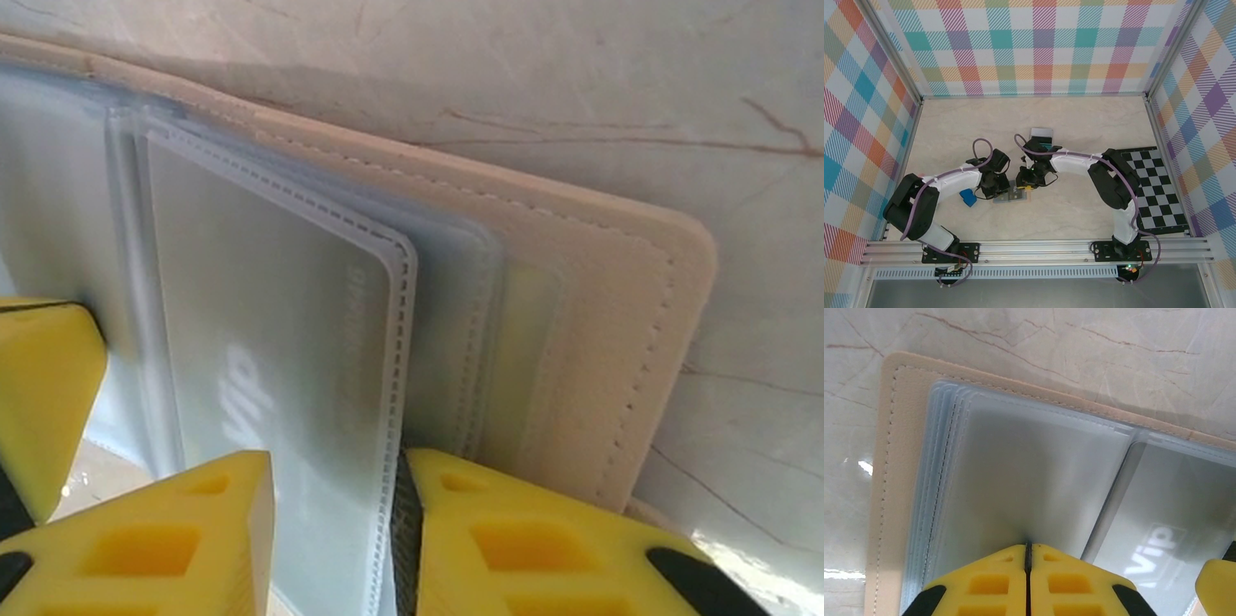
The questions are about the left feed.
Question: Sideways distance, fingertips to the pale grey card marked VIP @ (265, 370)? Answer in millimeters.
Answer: left 11 millimeters

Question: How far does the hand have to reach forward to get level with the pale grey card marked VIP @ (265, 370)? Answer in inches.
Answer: approx. 0.9 inches

